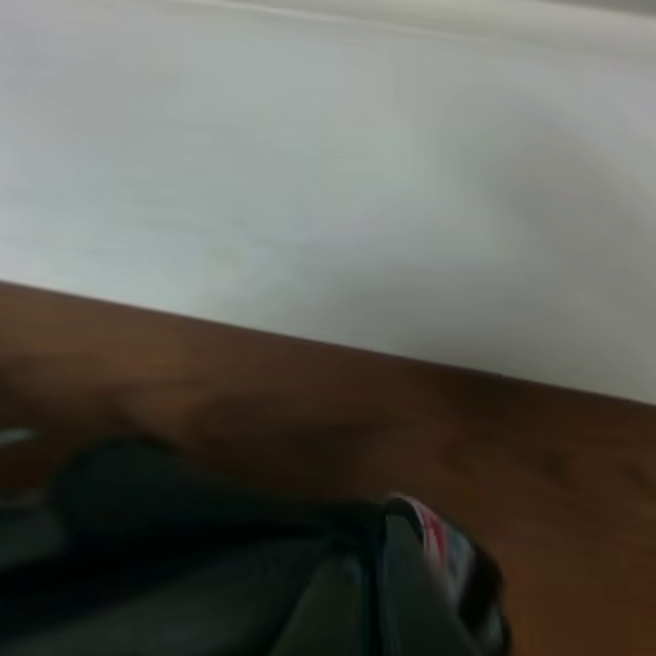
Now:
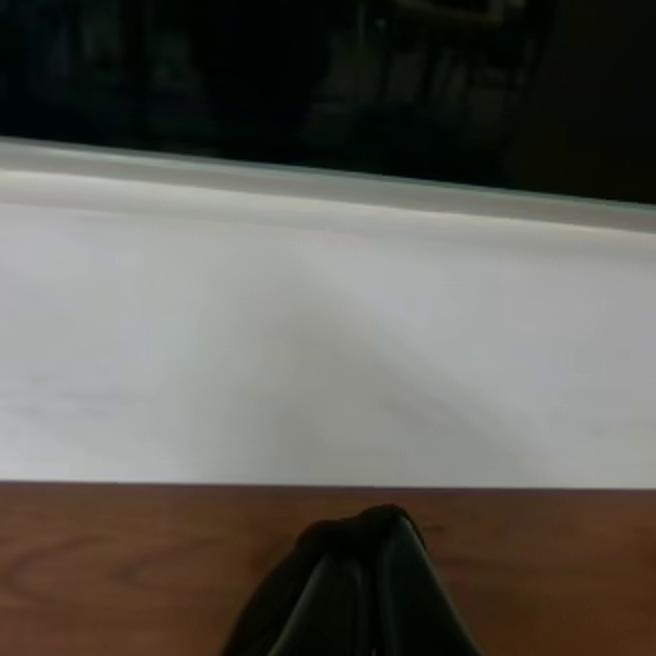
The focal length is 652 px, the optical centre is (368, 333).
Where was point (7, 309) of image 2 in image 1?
[202, 137]
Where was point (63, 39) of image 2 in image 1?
out of view
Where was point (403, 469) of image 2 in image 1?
[639, 382]
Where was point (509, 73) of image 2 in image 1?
out of view
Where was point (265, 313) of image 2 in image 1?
[504, 169]
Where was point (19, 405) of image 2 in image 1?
[215, 247]
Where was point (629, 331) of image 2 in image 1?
out of view
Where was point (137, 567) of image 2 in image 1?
[321, 436]
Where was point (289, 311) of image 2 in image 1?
[536, 169]
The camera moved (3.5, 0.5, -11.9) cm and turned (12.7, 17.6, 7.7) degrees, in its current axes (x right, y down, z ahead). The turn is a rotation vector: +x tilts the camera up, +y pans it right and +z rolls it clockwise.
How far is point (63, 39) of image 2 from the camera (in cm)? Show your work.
In image 1: out of view, so can't triangulate
Depth ≈ 45.8 cm
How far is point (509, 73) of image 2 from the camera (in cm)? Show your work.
In image 1: out of view, so can't triangulate
Depth ≈ 51.7 cm
